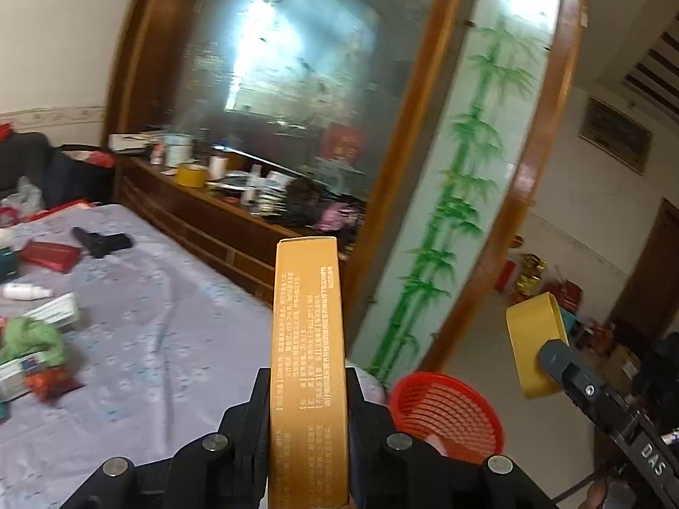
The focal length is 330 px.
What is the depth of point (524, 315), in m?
0.162
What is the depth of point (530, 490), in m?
0.050
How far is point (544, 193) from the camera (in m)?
3.109
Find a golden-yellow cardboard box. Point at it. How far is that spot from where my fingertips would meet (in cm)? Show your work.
Where the fingertips would meet: pixel (307, 378), depth ~ 13.1 cm
Golden-yellow cardboard box: pixel (307, 479), depth ~ 8.1 cm
Ahead = object depth - fingertip depth = 8.1 - 13.1 = -5.0 cm
Right of the fingertips ~ 0.0 cm
Down from the fingertips ~ 1.7 cm
Straight-line distance = sqrt(ahead**2 + right**2 + down**2) = sqrt((-5.0)**2 + 0.0**2 + 1.7**2) = 5.3 cm
